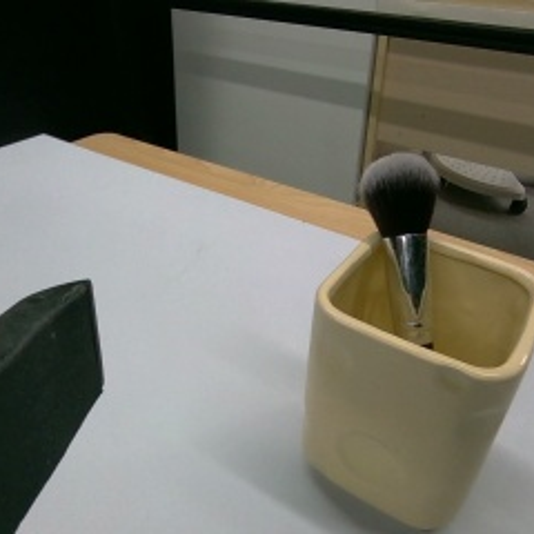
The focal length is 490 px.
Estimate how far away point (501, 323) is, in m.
0.23
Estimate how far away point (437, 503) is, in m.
0.21
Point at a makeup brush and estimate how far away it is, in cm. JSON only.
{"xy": [399, 185], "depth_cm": 21.1}
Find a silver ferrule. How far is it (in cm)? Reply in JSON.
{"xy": [408, 248], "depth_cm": 21.7}
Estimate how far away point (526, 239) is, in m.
1.64
